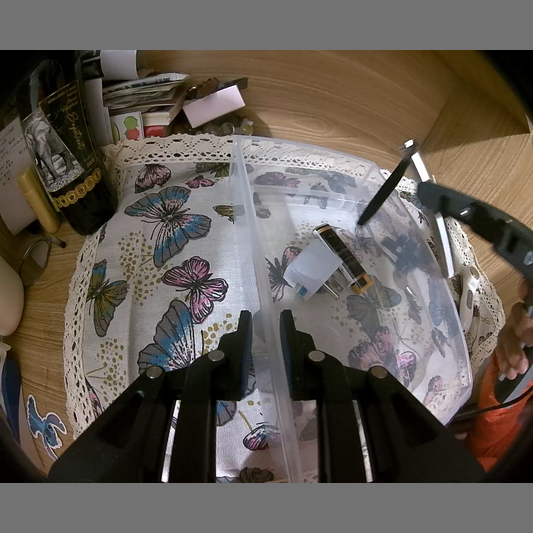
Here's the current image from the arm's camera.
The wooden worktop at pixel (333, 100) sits 25.3 centimetres from the camera.
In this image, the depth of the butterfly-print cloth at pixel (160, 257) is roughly 16.2 centimetres.
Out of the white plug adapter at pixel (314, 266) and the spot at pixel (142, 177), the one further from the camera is the spot at pixel (142, 177).
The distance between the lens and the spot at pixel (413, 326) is 17.7 centimetres.
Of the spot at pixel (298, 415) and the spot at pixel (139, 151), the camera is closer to the spot at pixel (298, 415).
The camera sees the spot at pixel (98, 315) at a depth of 12.3 centimetres.
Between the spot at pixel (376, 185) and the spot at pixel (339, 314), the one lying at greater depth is the spot at pixel (376, 185).
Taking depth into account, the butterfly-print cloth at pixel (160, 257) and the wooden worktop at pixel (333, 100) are 35.8 centimetres apart.
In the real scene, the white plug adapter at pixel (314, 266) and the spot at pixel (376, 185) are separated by 14.0 centimetres, point to point.
